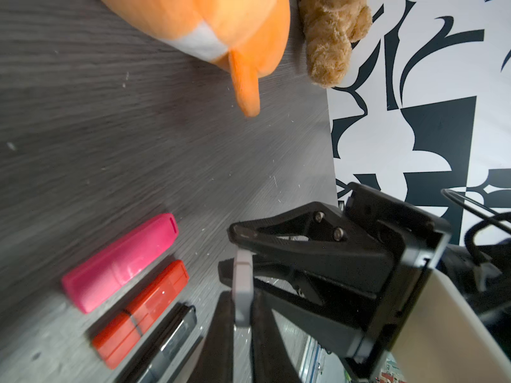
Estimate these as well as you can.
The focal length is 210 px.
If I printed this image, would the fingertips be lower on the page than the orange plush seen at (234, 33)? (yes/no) Yes.
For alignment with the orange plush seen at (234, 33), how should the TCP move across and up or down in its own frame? Shift 0.1 inches left and 4.0 inches up.
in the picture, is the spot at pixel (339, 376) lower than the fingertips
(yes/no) Yes.
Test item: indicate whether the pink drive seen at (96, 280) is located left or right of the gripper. Confirmed: left.
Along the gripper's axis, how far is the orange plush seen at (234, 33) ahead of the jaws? I'd say 1.9 inches.
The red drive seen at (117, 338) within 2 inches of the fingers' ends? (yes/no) no
